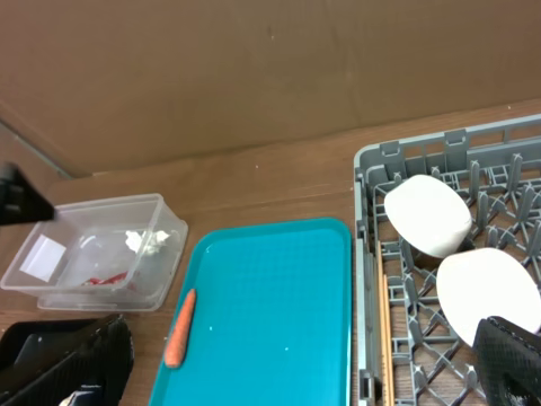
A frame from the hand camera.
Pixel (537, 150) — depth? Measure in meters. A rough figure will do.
0.50 meters

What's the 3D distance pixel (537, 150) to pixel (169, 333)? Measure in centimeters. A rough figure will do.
65 centimeters

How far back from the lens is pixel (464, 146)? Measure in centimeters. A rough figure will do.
52 centimeters

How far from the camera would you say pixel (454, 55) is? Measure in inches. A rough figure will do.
22 inches

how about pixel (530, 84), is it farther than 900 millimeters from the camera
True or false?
False

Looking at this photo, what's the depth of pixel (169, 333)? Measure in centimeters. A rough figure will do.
64 centimeters

